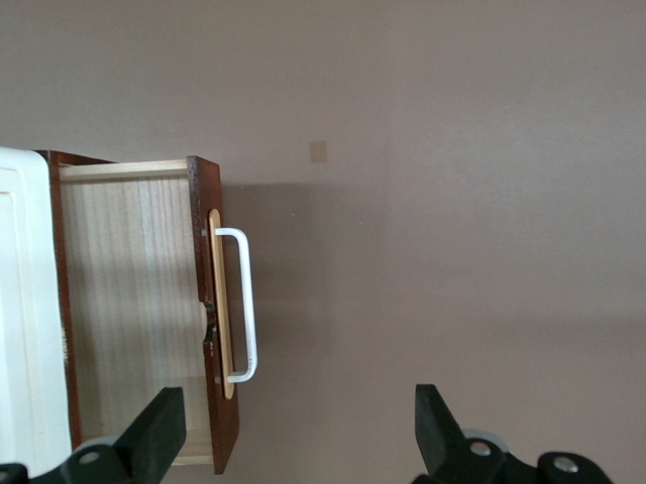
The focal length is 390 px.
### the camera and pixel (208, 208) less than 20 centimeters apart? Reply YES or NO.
NO.

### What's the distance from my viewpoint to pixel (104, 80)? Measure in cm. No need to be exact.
54 centimeters.

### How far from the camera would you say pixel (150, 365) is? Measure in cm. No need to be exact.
44 centimeters.

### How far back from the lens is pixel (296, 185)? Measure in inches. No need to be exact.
21 inches.

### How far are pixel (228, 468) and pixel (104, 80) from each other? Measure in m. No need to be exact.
0.60 meters.

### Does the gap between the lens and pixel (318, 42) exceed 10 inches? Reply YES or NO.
YES.

